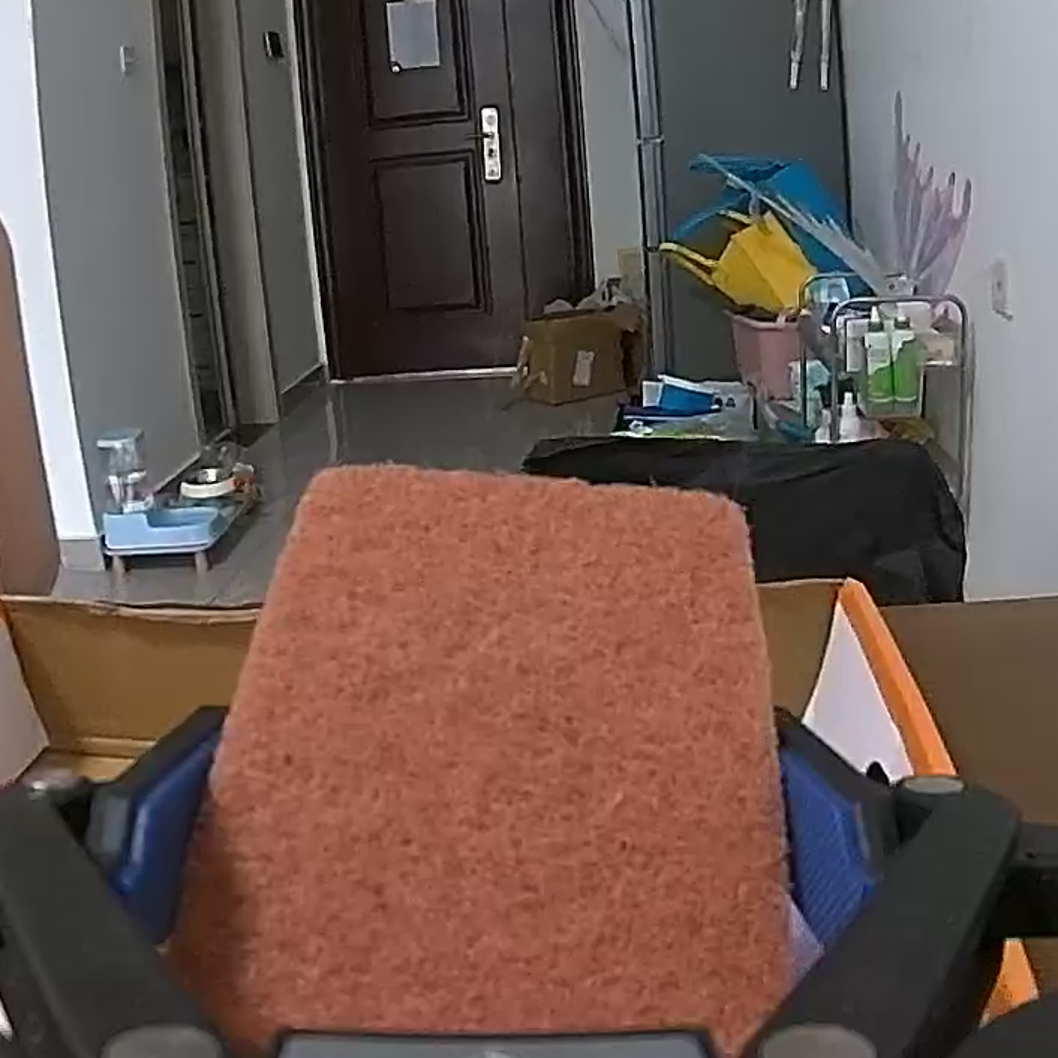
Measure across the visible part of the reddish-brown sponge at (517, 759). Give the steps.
True span ≈ 6.4 cm
Endpoints: (215, 759), (778, 759)
Span in pixels = 778 - 215 = 563 px
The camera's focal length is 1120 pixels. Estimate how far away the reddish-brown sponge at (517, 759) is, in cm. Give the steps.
Distance = focal length * true span / span in pixels = 1120 * 6.4 / 563 = 12.7 cm
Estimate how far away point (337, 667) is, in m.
0.131
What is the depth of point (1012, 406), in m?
1.621
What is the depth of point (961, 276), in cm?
183.9
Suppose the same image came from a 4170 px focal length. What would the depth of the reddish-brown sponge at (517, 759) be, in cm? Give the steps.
Distance = focal length * true span / span in pixels = 4170 * 6.4 / 563 = 47.4 cm
